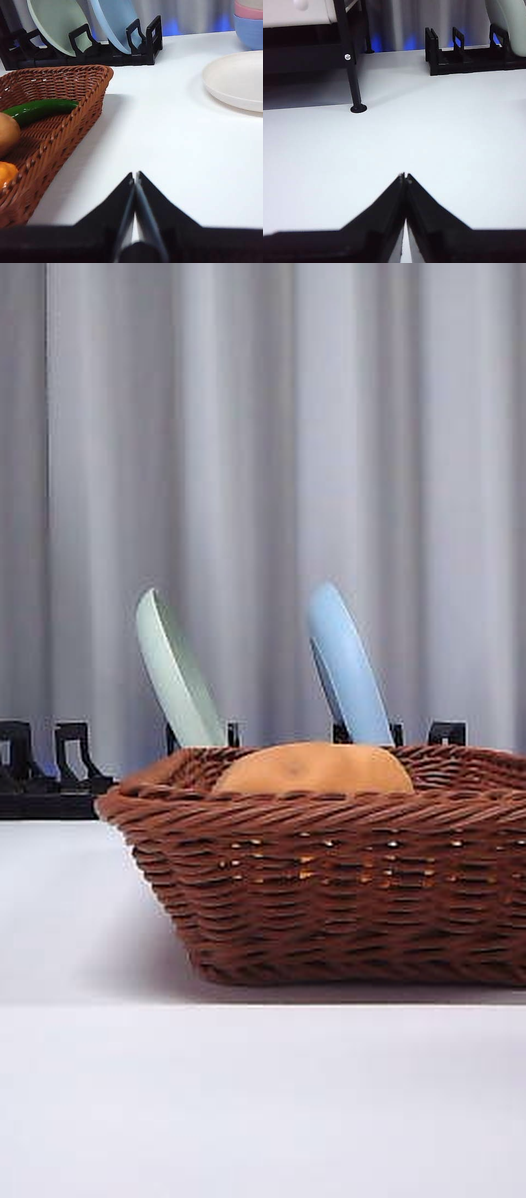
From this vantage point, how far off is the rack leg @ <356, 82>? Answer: 41 centimeters
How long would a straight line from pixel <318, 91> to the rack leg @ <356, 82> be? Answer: 15 centimeters
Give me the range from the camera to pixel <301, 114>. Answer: 44 centimeters
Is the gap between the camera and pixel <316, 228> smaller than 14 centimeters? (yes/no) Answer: no
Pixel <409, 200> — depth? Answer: 10 centimeters
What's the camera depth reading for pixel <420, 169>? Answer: 30 centimeters
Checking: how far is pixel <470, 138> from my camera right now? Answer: 34 centimeters
